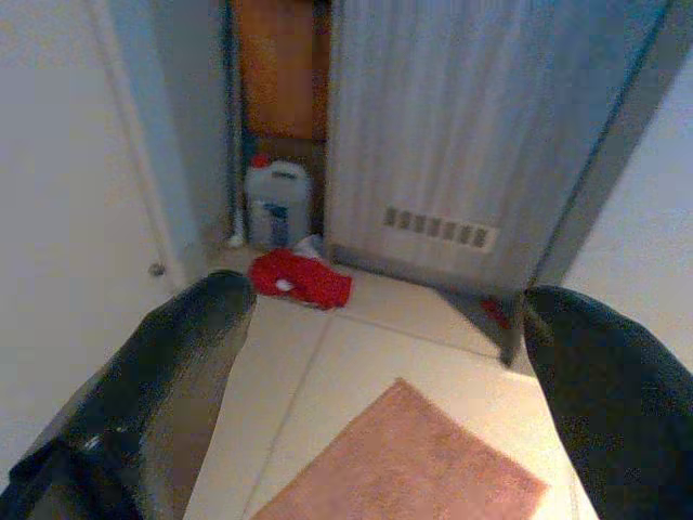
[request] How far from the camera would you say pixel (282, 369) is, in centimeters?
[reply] 93.1 centimeters
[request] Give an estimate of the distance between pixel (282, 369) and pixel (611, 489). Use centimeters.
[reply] 90.0 centimeters
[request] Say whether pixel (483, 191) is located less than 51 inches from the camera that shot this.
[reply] Yes
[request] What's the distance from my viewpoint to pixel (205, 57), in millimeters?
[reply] 954 millimeters
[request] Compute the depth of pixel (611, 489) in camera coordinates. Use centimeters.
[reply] 7.2 centimeters
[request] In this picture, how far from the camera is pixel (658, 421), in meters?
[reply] 0.063 meters
